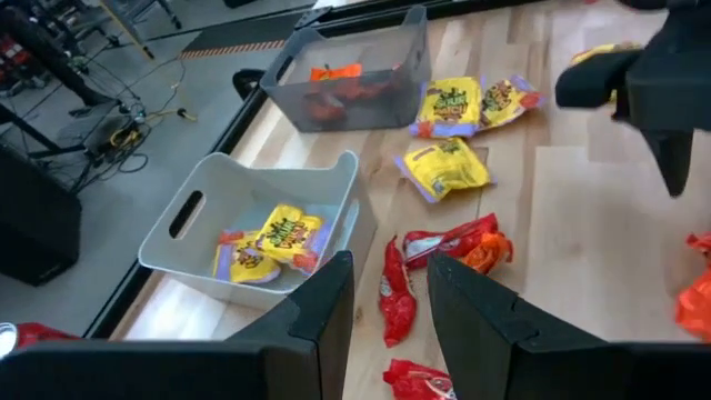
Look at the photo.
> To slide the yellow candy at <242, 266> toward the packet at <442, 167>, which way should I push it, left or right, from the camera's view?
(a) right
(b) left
(a)
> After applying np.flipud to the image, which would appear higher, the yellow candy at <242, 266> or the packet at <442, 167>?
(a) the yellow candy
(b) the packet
(a)
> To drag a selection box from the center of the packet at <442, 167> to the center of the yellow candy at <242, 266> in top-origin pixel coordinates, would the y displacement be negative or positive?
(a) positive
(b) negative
(a)
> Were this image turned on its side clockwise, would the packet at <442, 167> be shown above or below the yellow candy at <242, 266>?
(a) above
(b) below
(b)
